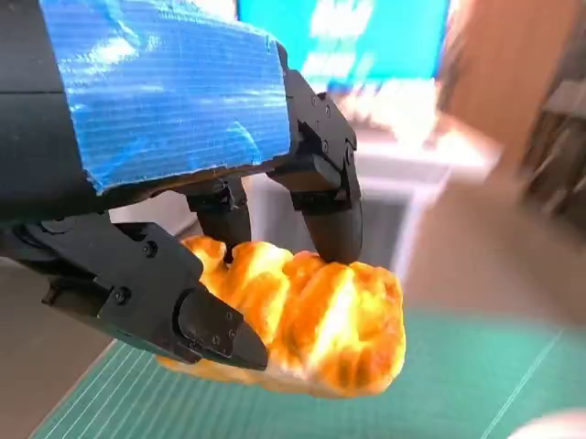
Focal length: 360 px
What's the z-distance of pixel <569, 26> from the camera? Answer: Around 263.6 centimeters.
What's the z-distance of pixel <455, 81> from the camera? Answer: Around 307.8 centimeters.
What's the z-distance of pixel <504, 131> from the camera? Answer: Around 307.2 centimeters.
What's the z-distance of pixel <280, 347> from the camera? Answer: Around 14.0 centimeters.
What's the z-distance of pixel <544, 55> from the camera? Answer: Around 276.0 centimeters.
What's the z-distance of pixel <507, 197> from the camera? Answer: Around 277.0 centimeters.
